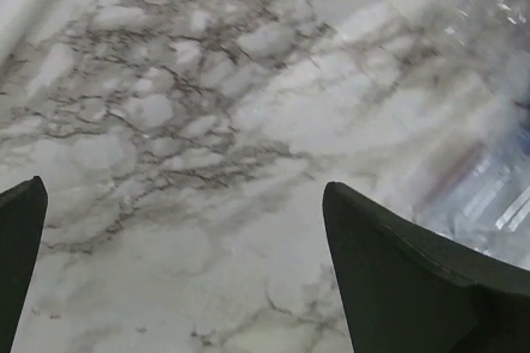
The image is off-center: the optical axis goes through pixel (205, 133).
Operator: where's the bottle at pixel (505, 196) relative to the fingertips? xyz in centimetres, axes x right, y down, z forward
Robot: 21.8, 2.6, 17.8
